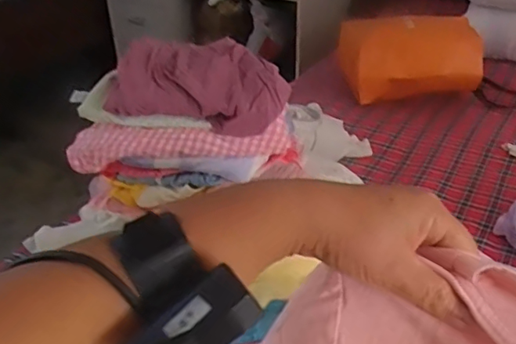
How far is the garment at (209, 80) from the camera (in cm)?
77.2
